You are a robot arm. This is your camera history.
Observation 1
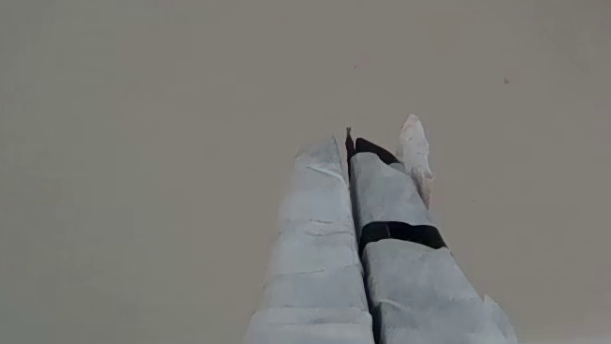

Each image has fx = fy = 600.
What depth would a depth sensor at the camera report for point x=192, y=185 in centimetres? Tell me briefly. Approximately 22.8 cm.
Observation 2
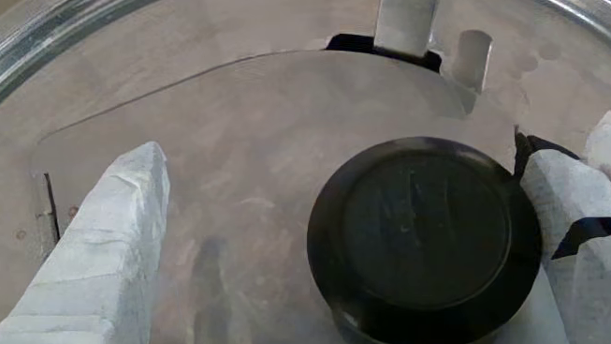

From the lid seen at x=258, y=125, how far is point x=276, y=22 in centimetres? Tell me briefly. roughly 4.3 cm
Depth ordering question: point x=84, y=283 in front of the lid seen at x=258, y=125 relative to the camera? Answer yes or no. yes
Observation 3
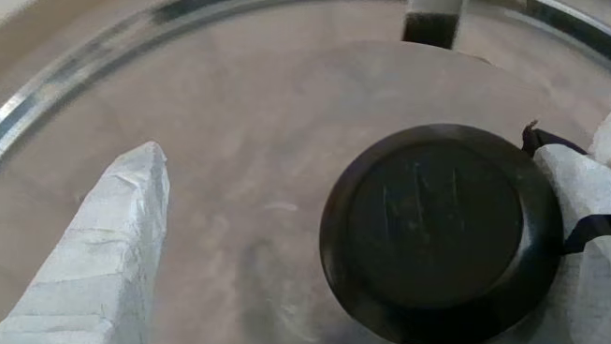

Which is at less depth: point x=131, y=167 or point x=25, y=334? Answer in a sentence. The closer one is point x=25, y=334.
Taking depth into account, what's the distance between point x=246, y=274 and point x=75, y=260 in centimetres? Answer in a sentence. The distance is about 4.6 cm.
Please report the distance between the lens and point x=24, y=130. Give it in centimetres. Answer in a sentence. The depth is 17.9 cm.
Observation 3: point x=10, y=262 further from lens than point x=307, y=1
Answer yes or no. no
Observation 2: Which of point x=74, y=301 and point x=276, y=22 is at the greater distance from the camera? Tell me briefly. point x=276, y=22
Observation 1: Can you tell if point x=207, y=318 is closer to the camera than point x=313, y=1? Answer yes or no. yes
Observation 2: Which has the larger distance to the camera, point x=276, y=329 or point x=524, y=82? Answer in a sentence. Point x=524, y=82 is more distant.
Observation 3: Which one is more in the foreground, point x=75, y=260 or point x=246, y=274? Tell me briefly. point x=75, y=260
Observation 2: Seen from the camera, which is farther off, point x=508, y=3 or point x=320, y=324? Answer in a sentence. Point x=508, y=3 is further.
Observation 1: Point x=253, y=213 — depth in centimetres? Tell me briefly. Around 22.3 cm.
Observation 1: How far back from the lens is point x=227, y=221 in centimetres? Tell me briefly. Maybe 22.3 cm.
